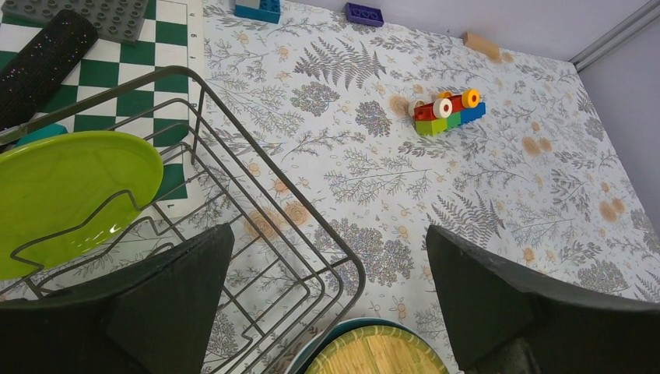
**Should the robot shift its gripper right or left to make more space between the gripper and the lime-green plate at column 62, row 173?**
Right.

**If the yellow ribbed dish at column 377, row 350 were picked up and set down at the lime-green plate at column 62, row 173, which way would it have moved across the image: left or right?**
Left.

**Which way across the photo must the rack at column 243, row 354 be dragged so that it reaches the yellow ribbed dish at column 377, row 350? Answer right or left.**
Right.

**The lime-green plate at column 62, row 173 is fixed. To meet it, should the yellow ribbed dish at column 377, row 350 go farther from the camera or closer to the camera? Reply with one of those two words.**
Closer.

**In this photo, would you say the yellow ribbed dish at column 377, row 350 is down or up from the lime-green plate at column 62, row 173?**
Down.

